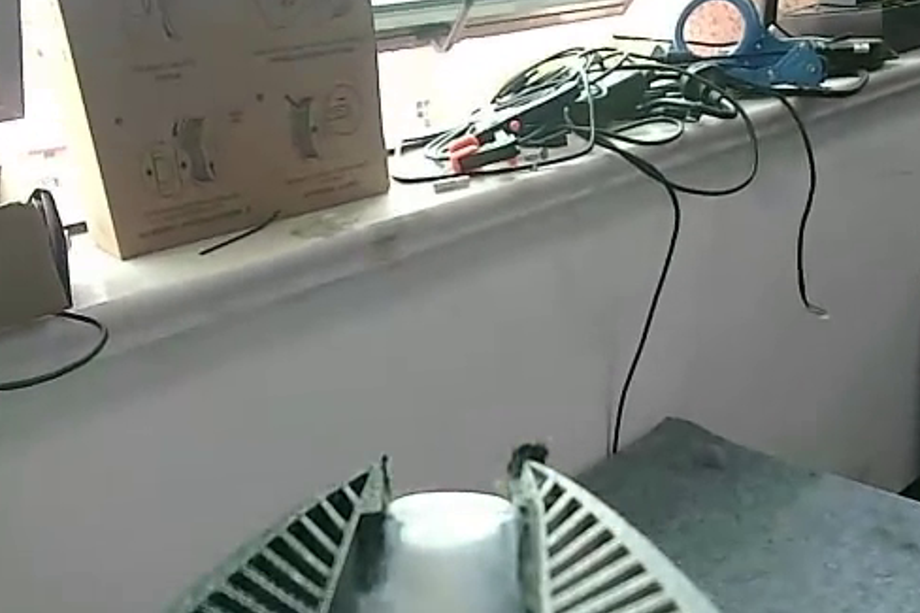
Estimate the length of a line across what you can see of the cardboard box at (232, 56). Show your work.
Real size ≈ 18.8 cm
Edges: (58, 84), (374, 34)
Size in the image = √((374 − 58)² + (84 − 34)²) = 320 px
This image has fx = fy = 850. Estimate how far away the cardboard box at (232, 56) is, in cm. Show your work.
Depth = focal length × real size / size in the image = 850 × 18.8 / 320 = 49.9 cm
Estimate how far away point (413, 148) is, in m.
0.710
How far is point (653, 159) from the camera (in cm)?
65.4
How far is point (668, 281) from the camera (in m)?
0.739
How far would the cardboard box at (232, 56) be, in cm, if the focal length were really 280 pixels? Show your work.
Depth = focal length × real size / size in the image = 280 × 18.8 / 320 = 16.4 cm
